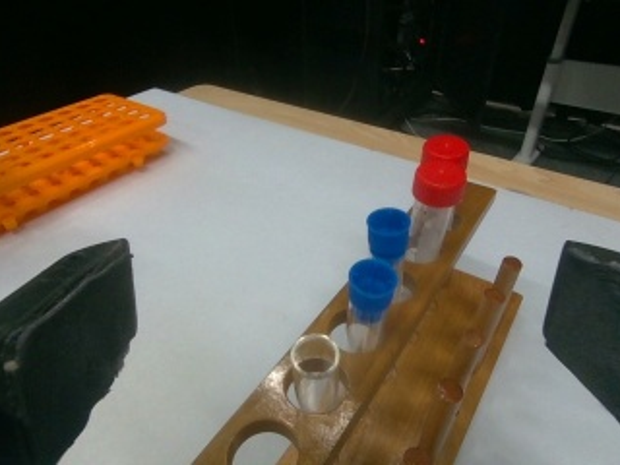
Between the orange rack at (x=41, y=159) and the blue-capped tube at (x=372, y=276), the greater distance from the camera belongs to the orange rack.
To fit around the blue-capped tube at (x=372, y=276), the fingers should spread 13 millimetres.
